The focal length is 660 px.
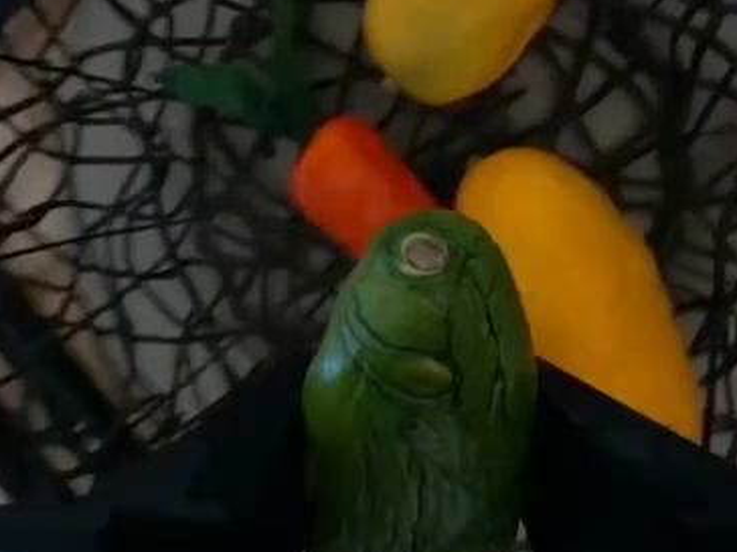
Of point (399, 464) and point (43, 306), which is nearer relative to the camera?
point (399, 464)

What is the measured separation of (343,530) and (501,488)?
0.02 metres

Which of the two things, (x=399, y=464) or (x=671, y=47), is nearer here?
(x=399, y=464)

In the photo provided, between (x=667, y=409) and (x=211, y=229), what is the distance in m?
0.20

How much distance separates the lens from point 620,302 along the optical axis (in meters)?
0.21

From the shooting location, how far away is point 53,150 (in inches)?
11.69

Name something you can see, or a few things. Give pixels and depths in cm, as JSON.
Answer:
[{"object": "green cucumber", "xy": [414, 419], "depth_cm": 7.9}, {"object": "orange carrot", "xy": [357, 182], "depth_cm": 23.3}]

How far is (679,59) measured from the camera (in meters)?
0.24

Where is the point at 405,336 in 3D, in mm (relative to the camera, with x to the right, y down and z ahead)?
(4, 7, 77)

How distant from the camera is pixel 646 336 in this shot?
0.21m

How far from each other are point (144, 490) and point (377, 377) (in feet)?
0.10

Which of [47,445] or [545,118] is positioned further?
[47,445]

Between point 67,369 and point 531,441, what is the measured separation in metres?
0.29

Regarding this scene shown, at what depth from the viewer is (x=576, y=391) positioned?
3.51 inches

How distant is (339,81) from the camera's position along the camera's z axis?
267 millimetres

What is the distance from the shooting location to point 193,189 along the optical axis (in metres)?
0.29

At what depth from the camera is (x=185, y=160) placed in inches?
11.27

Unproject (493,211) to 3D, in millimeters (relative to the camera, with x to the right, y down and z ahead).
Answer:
(41, -22, 219)
